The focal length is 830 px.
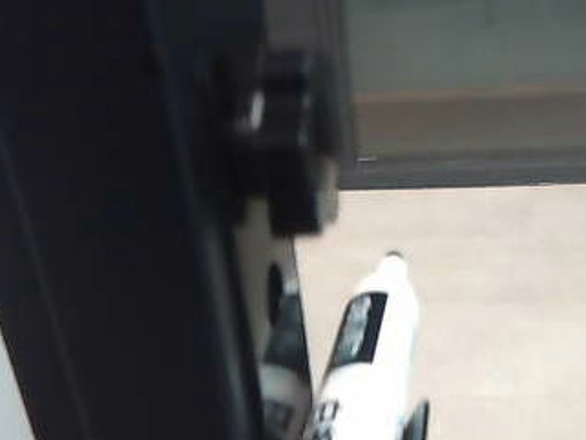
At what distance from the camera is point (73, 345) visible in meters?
0.10

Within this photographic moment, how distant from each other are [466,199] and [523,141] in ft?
0.69

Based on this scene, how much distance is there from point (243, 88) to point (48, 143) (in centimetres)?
2.2

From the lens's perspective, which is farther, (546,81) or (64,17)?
(546,81)

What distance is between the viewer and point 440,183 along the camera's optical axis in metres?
2.18

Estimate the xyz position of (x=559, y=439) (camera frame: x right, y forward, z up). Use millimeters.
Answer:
(434, 1319, -357)

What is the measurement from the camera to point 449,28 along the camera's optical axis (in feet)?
6.69

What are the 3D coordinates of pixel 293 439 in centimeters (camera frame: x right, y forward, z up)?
(0.0, 12.2, -3.2)

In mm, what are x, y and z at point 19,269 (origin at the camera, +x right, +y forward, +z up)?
(-32, 101, -6)

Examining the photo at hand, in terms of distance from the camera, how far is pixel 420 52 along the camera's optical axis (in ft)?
6.81

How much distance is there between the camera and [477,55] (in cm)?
205.9

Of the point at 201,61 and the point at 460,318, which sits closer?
the point at 201,61

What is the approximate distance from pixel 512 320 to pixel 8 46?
1.64 meters

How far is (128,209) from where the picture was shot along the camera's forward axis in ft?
0.30

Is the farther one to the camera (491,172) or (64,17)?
(491,172)

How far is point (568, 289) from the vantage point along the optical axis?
67.67 inches

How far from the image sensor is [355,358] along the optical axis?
0.14 m

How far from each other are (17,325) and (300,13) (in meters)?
2.00

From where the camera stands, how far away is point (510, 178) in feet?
7.04

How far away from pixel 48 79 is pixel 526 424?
4.553 ft
